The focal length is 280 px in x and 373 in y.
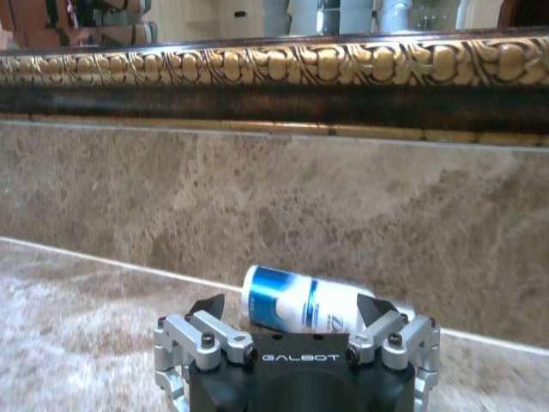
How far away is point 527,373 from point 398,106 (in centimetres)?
18.1

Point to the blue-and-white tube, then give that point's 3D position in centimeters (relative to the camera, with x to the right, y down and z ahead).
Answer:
(302, 303), at (2.0, 5.6, 22.7)

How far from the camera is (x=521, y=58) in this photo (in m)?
0.176

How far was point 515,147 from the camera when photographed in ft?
0.655

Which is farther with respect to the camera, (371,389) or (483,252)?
(483,252)

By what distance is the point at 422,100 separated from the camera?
204 mm

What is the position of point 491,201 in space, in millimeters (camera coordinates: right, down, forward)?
(163, -6, 211)

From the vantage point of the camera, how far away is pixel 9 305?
10.83 inches

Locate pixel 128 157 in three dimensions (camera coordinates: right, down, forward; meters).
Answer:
(-0.159, -0.044, 0.296)

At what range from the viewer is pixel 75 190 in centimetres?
32.9

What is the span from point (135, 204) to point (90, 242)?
3.45 inches

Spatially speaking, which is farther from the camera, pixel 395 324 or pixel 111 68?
pixel 111 68

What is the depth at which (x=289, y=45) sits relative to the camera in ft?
0.714

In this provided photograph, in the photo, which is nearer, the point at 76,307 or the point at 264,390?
the point at 264,390

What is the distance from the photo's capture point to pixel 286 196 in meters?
0.256

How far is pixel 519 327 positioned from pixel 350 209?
0.154 metres

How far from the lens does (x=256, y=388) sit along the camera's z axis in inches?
4.14

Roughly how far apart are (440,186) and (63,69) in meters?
0.358
